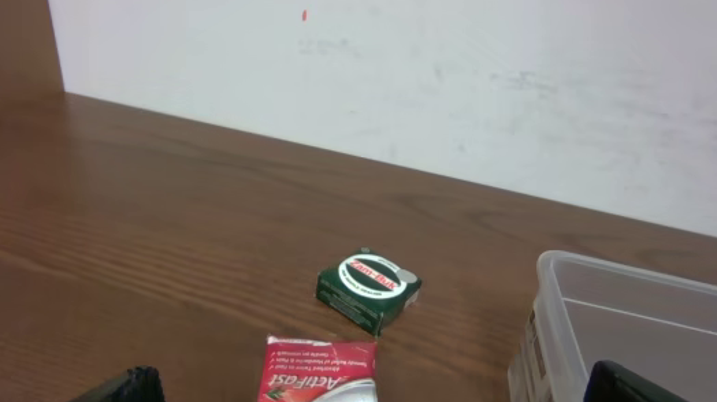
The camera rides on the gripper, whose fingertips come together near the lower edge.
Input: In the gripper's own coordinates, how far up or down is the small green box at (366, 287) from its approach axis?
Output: 4.7in down
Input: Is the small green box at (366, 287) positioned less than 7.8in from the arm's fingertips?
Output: Nope
